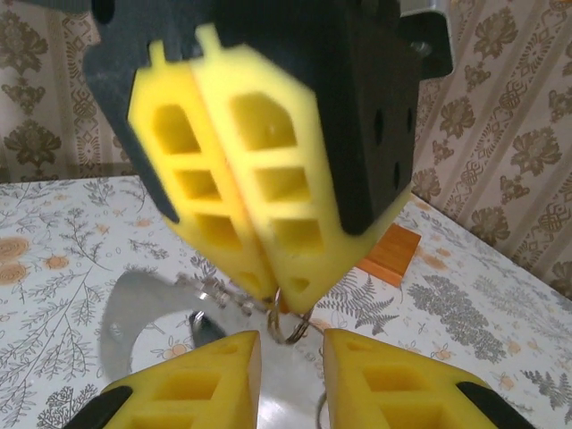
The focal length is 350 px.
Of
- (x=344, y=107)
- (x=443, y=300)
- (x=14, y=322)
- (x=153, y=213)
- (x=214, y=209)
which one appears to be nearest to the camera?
(x=344, y=107)

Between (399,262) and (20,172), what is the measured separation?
56.9 centimetres

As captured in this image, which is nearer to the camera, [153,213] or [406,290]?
[406,290]

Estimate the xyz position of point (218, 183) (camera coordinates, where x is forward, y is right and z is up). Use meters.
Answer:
(0.064, -0.013, 0.006)

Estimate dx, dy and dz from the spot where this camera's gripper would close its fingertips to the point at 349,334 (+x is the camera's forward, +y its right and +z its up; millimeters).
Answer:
(-8, 14, 6)

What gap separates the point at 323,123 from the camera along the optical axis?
48mm

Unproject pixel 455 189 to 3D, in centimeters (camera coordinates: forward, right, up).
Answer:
(63.0, 30.3, 4.4)

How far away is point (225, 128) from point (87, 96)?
1.865 feet

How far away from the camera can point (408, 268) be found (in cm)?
47.0

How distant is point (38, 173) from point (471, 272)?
26.27 inches

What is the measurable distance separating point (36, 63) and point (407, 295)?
572 millimetres

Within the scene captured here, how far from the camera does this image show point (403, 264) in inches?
17.49

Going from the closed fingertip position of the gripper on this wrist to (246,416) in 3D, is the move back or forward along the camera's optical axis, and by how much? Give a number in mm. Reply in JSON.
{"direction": "back", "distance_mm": 26}

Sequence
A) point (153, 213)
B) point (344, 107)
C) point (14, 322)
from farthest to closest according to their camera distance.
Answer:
1. point (153, 213)
2. point (14, 322)
3. point (344, 107)

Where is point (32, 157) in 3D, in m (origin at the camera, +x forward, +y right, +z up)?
(0.522, -0.388, 0.085)

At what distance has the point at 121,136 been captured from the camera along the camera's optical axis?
0.067 m

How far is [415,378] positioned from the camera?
0.224ft

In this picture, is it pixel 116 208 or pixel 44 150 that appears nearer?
pixel 116 208

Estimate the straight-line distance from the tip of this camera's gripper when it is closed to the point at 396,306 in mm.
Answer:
340

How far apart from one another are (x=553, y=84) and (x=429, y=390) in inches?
23.18

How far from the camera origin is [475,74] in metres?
0.576

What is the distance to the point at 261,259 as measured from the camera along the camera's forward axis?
74 millimetres

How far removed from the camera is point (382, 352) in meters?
0.075

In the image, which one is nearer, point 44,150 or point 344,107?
point 344,107

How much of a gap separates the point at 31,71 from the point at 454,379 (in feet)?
1.956

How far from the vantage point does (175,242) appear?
16.51 inches

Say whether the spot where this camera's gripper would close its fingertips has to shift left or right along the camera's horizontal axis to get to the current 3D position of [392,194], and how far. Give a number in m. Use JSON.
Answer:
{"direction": "right", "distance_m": 0.019}
